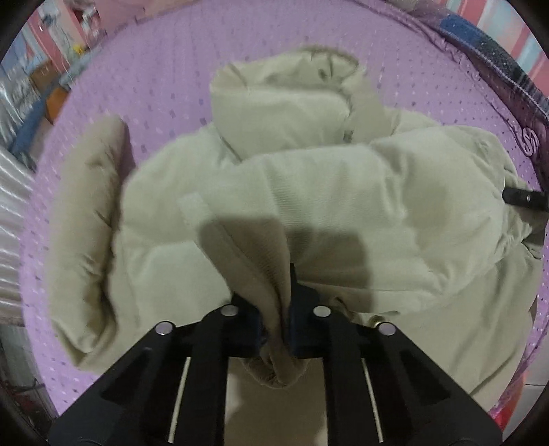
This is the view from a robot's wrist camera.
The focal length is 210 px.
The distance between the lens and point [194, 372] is 46 millimetres.
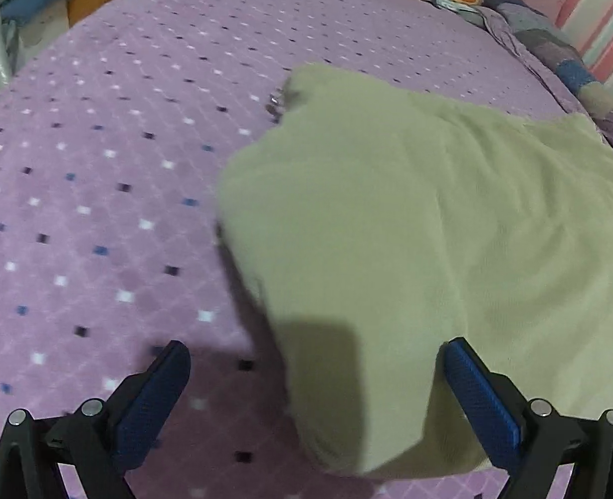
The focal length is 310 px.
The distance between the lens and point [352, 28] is 432 millimetres.
